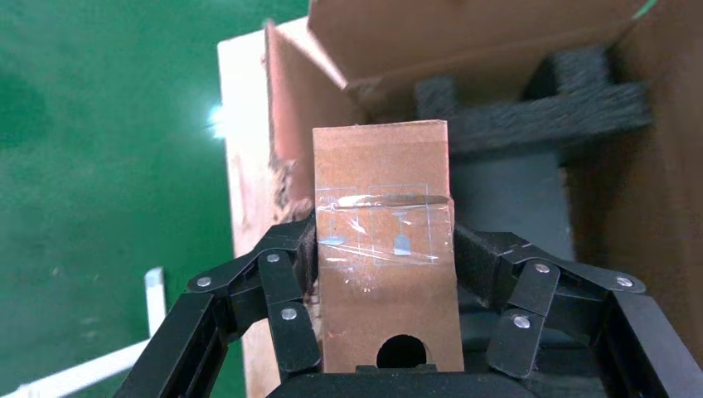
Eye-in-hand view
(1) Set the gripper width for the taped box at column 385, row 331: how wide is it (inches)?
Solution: Roughly 2.1 in.
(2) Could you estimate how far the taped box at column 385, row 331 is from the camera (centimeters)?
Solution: Roughly 13.7 cm.
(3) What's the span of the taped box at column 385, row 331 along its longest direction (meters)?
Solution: Roughly 0.083 m.
